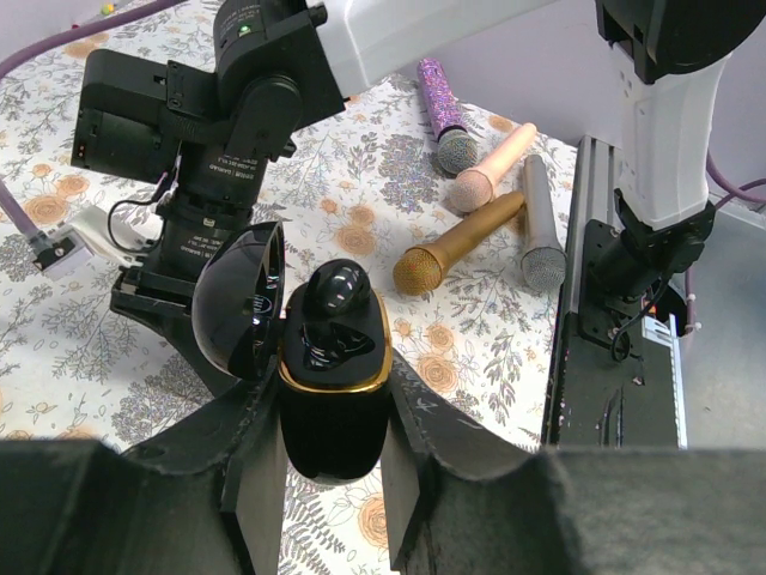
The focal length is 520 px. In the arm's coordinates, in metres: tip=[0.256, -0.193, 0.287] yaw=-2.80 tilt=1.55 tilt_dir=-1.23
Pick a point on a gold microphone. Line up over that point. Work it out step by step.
Gold microphone: at (425, 264)
Spot straight below the gripper: (333, 357)
Gap right in the picture ~ 0.129 m
Gap up in the picture ~ 0.261 m
Picture right, in the arm's axes = (cos(yaw), sin(yaw)) = (cos(-2.80), sin(-2.80)) = (-0.942, -0.335)
Picture up, in the arm's axes = (-sin(yaw), cos(yaw)) = (0.335, -0.942)
Move = gap right * picture right + gap up * picture up = 0.129 * (-0.942, -0.335) + 0.261 * (0.335, -0.942) = (-0.034, -0.289) m
Target = tip + move = (0.256, -0.193) + (-0.034, -0.289) = (0.222, -0.482) m
Distance to move = sqrt((-0.034)**2 + (-0.289)**2) = 0.291 m
Lined up to begin with (within 0.02 m)? 0.291 >= 0.02, so no
